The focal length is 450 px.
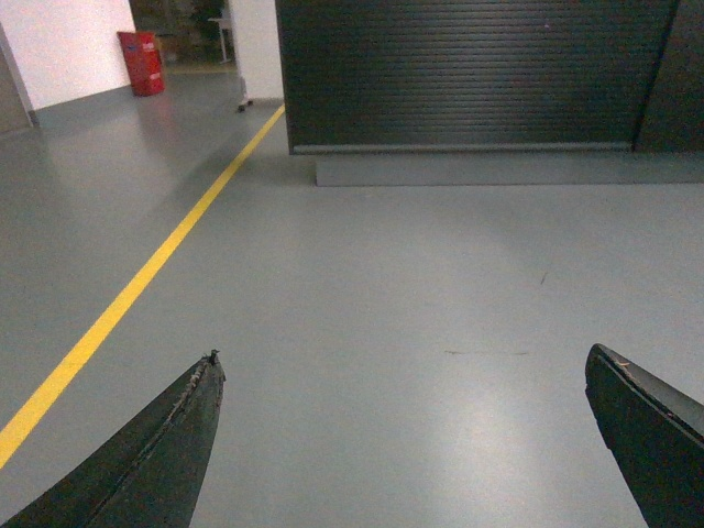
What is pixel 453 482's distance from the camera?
707mm

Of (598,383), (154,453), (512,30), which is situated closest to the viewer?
(154,453)

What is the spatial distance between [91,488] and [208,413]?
0.028m

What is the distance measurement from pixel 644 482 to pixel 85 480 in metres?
0.096

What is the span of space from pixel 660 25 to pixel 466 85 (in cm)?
65.1

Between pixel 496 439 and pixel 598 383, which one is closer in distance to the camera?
pixel 598 383

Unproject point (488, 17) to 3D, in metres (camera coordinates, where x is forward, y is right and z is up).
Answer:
(1.492, 0.426, 0.872)

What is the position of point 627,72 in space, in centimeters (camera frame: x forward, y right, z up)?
(155.4, 93.3, 71.4)

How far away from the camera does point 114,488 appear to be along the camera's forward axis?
0.065 meters

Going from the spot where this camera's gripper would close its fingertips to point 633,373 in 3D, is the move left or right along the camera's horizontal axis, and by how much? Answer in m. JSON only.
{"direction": "right", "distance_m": 0.043}

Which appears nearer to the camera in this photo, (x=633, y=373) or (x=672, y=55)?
(x=633, y=373)

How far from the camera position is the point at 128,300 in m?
1.155

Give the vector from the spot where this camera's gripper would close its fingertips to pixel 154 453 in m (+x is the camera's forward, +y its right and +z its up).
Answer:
(-0.028, -0.043, -0.007)

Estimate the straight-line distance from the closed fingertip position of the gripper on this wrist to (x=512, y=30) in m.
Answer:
1.726

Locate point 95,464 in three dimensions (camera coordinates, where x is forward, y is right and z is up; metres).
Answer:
(0.069, -0.042, -0.030)

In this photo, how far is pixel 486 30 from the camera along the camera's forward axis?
1513 mm

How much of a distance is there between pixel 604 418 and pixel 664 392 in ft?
0.052

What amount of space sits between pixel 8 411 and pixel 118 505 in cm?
103.1

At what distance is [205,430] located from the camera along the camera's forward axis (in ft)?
0.293

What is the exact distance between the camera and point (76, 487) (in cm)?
6.5

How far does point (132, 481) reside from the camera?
67 mm

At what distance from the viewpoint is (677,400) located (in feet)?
0.253

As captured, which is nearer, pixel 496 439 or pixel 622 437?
pixel 622 437

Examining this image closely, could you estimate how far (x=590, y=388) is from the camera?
98mm

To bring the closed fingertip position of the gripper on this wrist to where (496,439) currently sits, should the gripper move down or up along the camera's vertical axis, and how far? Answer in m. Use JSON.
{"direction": "down", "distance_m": 0.267}

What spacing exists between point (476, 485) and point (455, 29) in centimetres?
144.2

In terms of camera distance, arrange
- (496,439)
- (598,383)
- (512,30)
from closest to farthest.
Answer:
(598,383), (496,439), (512,30)
